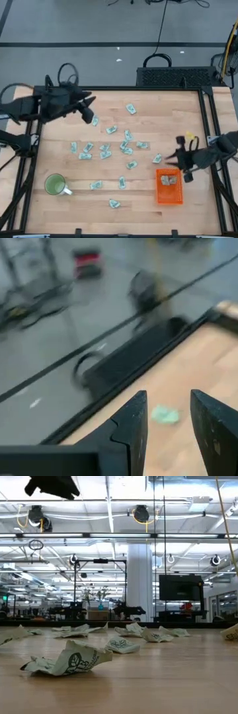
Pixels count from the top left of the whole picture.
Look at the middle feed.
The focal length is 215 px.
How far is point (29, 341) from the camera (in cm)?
205.4
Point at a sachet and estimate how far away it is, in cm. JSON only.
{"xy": [164, 413], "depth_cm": 47.2}
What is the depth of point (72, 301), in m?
2.604
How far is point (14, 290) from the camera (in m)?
2.558
